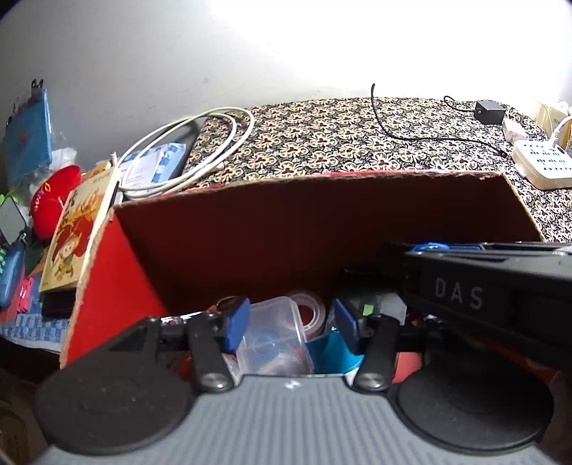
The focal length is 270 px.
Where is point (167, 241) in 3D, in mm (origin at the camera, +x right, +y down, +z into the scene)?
(-96, 3, 182)

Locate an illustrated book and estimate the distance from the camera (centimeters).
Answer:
(75,229), 29.1 centimeters

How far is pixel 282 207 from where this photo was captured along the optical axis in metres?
0.17

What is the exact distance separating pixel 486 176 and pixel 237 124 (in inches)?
16.35

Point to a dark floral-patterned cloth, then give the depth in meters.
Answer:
(358, 140), 0.378 meters

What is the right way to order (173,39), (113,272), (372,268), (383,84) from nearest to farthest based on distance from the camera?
(113,272) < (372,268) < (173,39) < (383,84)

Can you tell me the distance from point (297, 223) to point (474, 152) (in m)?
0.36

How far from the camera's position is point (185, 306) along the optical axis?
23.1 cm

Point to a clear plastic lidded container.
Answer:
(275,336)

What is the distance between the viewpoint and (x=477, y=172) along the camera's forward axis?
0.478 ft

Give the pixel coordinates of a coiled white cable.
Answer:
(200, 150)

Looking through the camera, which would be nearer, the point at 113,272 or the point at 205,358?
the point at 205,358

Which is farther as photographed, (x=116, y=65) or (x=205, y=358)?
(x=116, y=65)

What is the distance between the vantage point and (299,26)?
361 millimetres

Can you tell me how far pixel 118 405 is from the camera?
43mm

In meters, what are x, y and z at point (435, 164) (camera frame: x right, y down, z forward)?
(0.201, -0.104, 0.332)

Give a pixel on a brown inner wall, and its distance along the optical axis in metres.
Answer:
(250,229), 0.180 metres

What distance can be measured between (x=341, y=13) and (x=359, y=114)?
0.662 feet

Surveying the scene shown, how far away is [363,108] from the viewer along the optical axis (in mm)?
439

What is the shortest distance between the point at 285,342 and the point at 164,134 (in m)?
0.50

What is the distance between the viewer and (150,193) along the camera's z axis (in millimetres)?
345

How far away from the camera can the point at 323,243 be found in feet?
0.64
